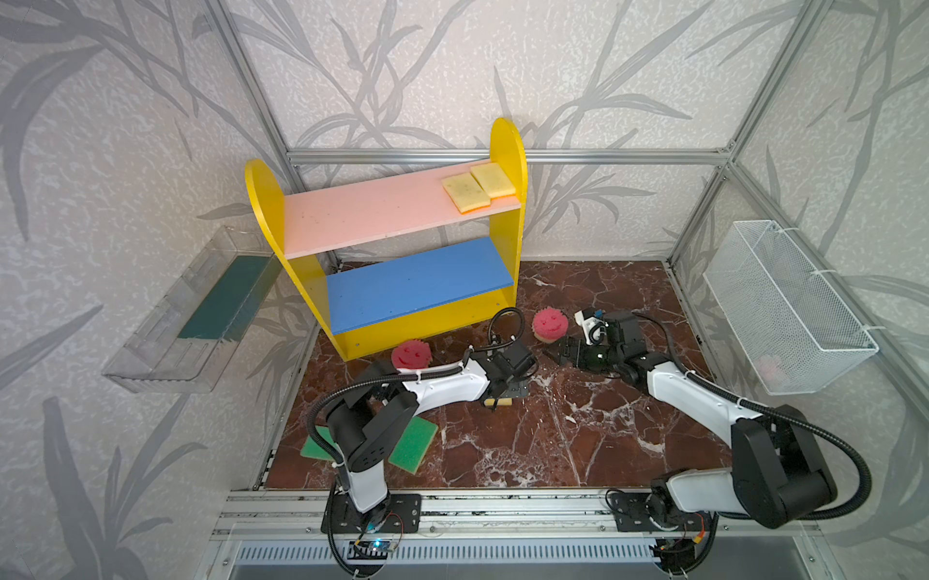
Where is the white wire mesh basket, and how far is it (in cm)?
(784, 333), 80.1 cm
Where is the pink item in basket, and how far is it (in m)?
(774, 377), 0.733 m
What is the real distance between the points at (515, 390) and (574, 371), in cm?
23.4
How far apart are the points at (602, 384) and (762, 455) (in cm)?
52.0
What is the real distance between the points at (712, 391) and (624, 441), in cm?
39.0
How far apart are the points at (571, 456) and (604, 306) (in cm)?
47.2
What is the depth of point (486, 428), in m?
0.872
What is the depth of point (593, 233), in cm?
121.3
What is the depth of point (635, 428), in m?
0.873
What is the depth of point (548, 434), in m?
0.864
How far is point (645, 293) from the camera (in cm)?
115.2
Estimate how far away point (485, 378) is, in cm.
62.0
